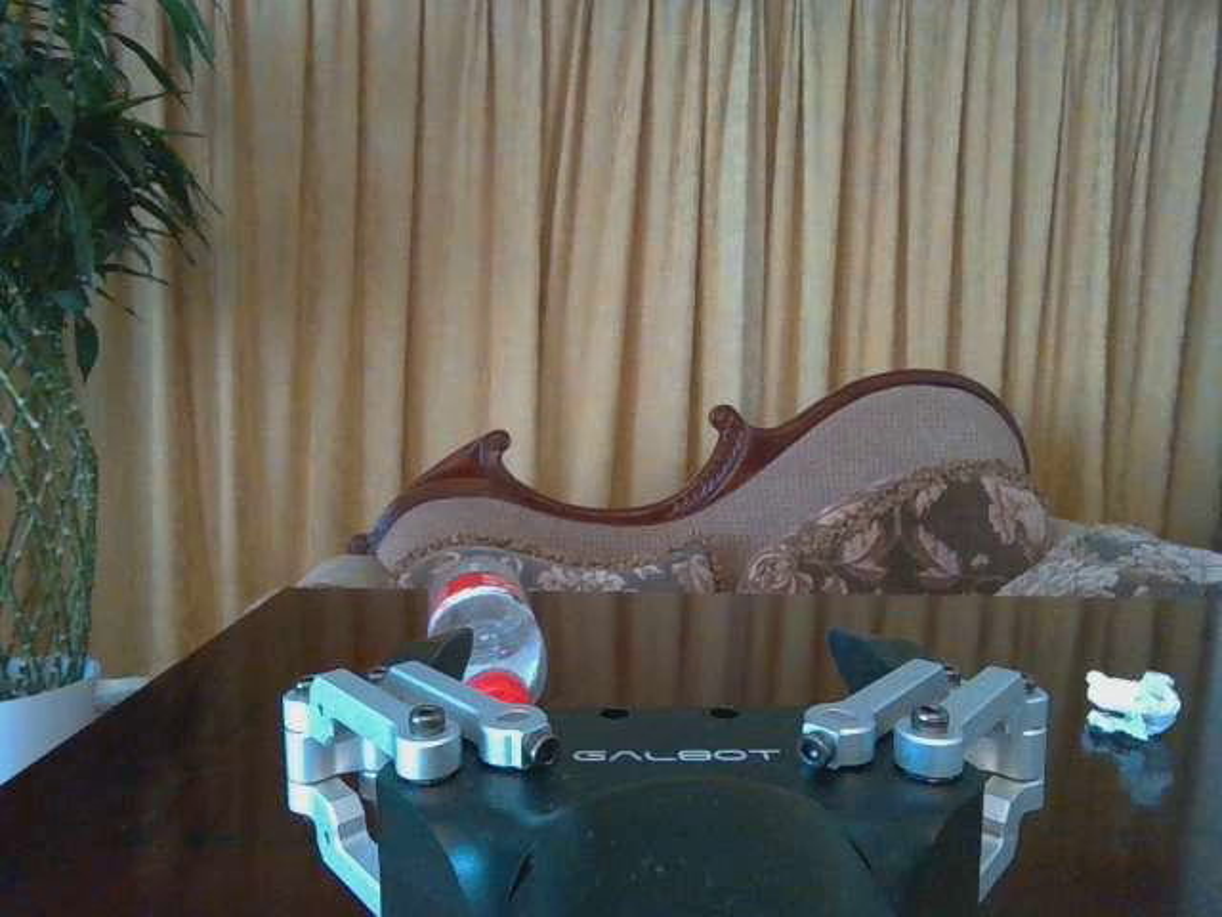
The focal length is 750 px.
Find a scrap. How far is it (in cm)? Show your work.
Pixel: (1133, 700)
Edge pixels: (1133, 679), (1133, 742)
Apparent span = 742 - 679 = 63 px
True span: about 3.3 cm
Distance from the camera = focal length * true span / apparent span = 750 * 3.3 / 63 = 39.3 cm
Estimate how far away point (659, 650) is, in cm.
50.6
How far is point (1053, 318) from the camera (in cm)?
249.9
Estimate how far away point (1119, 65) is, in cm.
243.2
